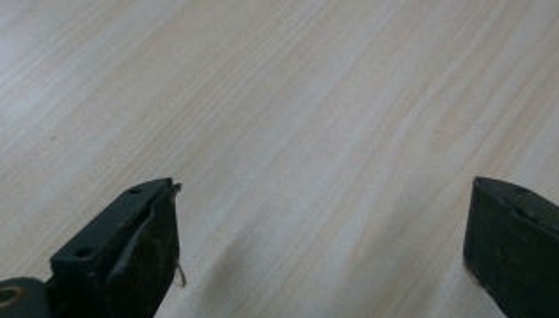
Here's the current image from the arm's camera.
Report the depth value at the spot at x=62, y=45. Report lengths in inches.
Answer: I'd say 6.7 inches.
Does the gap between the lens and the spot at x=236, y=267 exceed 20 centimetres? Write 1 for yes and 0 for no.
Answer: 0
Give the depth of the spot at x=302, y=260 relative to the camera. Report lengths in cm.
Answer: It's about 12.1 centimetres away.
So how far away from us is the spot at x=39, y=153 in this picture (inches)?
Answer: 5.8 inches from the camera.
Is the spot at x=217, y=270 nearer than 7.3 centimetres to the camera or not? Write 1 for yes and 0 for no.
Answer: 0
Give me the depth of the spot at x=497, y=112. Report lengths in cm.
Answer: Depth: 13.6 centimetres.
